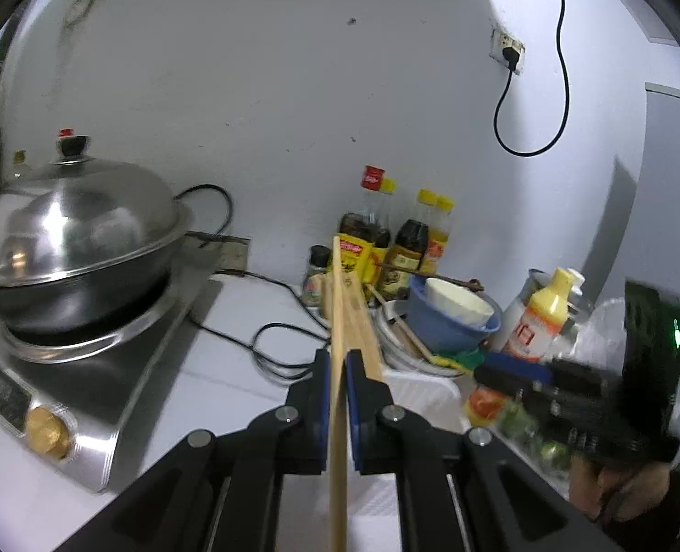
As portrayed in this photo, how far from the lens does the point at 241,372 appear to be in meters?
0.329

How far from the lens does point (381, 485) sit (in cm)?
14.7

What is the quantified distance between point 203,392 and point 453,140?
1.945 ft

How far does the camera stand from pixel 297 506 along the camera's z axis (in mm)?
193

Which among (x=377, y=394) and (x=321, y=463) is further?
(x=377, y=394)

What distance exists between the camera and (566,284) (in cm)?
23.6

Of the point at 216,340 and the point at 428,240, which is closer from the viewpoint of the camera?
the point at 216,340

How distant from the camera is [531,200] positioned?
55.1 cm

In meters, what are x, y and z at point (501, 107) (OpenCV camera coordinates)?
(0.348, -0.365, 0.451)

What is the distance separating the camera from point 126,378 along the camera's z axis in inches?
7.11

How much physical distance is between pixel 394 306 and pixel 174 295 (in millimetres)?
356

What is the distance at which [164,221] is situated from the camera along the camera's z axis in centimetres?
26.0

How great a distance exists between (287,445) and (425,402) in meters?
0.210

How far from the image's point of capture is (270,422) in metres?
0.074

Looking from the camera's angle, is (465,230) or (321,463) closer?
(321,463)

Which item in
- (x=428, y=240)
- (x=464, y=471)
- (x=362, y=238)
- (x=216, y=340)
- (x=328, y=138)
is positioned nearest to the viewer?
(x=464, y=471)

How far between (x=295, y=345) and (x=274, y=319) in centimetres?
6.8

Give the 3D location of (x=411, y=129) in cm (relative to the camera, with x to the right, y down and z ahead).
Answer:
(13.5, -27.7, 46.7)

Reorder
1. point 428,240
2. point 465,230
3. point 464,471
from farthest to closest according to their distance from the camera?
point 465,230 → point 428,240 → point 464,471

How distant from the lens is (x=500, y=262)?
0.616 meters

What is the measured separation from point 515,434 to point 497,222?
1.498 ft

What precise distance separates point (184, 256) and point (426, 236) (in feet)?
1.356

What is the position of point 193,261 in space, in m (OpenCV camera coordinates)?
(-0.223, -0.024, 0.389)
